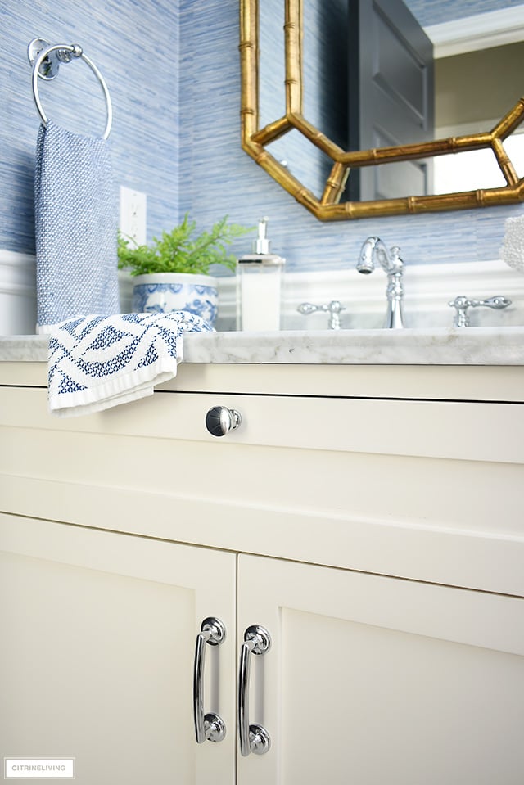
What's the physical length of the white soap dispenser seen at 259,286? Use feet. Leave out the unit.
0.6
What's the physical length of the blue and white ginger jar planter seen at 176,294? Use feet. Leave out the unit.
0.5
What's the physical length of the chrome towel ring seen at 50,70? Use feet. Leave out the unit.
0.6
